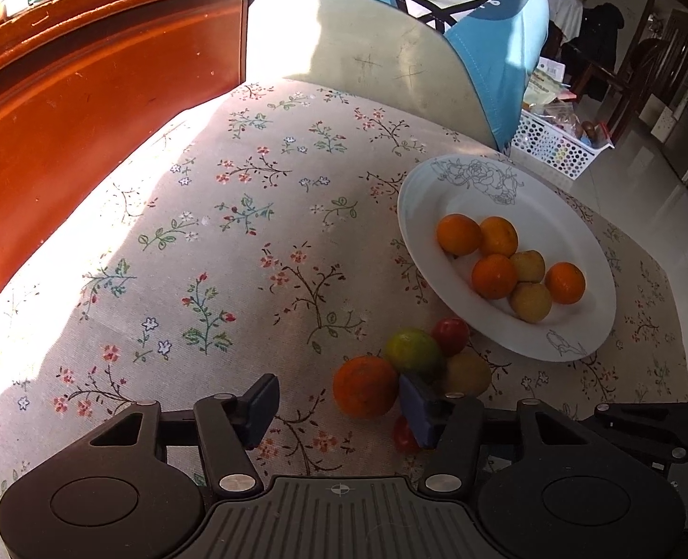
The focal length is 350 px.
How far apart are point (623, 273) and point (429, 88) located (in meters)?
0.280

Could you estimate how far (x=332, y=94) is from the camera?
0.350 metres

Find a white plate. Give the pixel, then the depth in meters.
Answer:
(576,235), 0.274 meters

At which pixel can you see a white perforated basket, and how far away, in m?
(557, 147), 1.003 m

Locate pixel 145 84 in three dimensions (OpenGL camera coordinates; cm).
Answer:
(-17.6, 17.6, -24.1)

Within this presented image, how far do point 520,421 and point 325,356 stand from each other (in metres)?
0.121

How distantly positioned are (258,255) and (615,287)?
317 millimetres

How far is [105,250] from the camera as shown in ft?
0.674

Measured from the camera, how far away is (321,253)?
0.744ft

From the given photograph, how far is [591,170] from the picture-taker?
4.042ft

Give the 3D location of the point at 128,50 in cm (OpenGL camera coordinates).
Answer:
(-17.5, 19.0, -20.1)

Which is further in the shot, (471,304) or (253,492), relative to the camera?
(471,304)

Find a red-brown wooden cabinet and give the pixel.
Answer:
(82, 112)

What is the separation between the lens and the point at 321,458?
0.507ft

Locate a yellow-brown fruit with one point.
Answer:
(468, 373)

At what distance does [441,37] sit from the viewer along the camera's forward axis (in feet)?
0.903

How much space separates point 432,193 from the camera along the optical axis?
0.870ft

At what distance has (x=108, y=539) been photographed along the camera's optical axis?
0.112 feet

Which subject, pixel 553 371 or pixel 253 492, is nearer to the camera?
pixel 253 492

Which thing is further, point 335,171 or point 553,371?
point 335,171

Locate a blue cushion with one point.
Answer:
(482, 42)

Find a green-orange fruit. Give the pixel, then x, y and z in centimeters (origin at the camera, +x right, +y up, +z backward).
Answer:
(414, 352), at (3.5, -3.6, -17.0)

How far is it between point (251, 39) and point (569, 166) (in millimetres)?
1155
